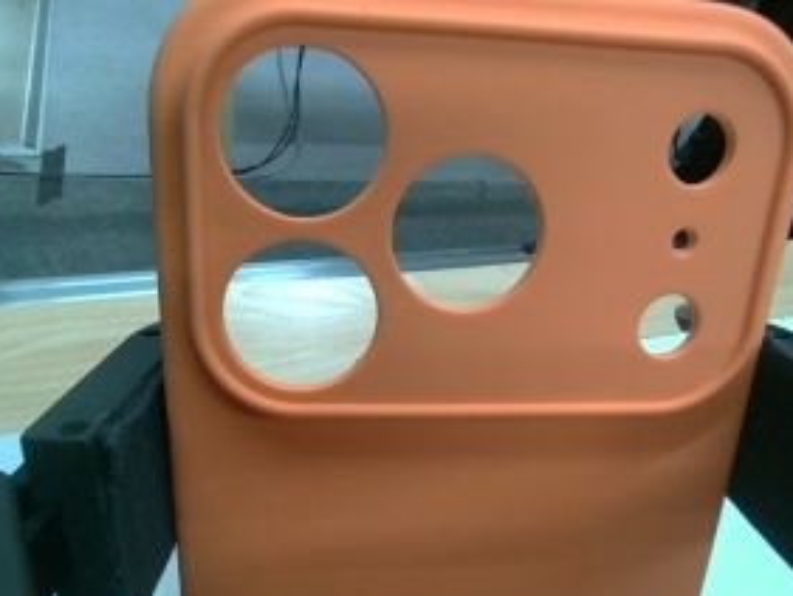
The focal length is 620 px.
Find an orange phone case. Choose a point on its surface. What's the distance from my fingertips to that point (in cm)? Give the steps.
Where the fingertips would meet: at (443, 350), depth ≈ 11.2 cm
Orange phone case: at (469, 410), depth ≈ 7.8 cm
Ahead = object depth - fingertip depth = 7.8 - 11.2 = -3.4 cm
Right of the fingertips ≈ 0.0 cm
Down from the fingertips ≈ 0.7 cm
Total distance = √(ahead² + right² + down²) = √((-3.4)² + 0.0² + 0.7²) = 3.5 cm
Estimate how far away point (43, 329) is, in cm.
34.5
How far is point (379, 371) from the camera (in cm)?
7.6
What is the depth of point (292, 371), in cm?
36.5
